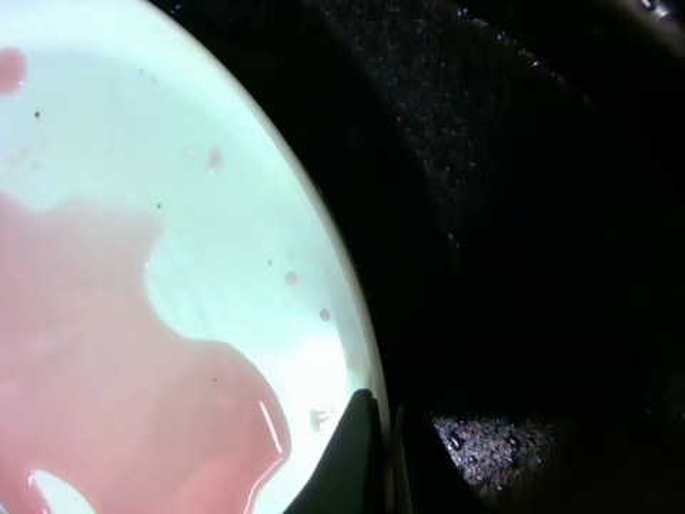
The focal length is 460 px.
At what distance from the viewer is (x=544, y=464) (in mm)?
93

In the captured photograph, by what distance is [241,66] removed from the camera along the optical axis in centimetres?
9.8

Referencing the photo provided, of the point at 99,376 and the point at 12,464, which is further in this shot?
the point at 12,464

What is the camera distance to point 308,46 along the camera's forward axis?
0.09 metres

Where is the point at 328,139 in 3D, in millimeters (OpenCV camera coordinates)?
(-3, -24, 95)

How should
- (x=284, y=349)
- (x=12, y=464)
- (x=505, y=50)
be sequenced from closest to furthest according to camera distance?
(x=505, y=50), (x=284, y=349), (x=12, y=464)

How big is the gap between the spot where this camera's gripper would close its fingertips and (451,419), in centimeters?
1.8

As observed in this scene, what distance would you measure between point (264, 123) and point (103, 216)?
51mm

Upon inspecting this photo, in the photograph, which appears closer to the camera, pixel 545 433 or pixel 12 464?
pixel 545 433

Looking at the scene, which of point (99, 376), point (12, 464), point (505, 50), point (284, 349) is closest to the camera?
point (505, 50)

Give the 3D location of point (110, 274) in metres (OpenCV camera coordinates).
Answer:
(-0.059, 0.004, 0.121)

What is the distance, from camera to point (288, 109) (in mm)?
96

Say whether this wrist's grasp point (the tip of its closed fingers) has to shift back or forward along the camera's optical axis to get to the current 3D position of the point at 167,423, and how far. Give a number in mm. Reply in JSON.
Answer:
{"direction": "forward", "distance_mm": 28}

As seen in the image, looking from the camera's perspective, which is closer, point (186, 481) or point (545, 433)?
point (545, 433)

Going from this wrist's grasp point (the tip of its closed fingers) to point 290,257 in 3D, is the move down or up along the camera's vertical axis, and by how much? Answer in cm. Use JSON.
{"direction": "up", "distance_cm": 3.4}

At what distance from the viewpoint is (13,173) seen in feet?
0.42

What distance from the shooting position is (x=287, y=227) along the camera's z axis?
0.332 ft

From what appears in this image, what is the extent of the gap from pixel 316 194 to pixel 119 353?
0.07 metres

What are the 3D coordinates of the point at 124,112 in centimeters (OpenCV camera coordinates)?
(-5.0, -3.4, 11.0)

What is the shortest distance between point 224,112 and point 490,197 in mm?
59

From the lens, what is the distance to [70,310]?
12.8 centimetres

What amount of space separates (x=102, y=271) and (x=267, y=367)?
0.05 meters

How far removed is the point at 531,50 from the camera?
7.9cm

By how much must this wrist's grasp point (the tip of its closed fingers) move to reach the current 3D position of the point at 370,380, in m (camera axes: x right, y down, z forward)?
(0.000, -0.009, 0.001)

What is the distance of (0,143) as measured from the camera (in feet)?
0.42

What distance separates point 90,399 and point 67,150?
67 mm

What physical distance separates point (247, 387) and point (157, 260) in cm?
3.8
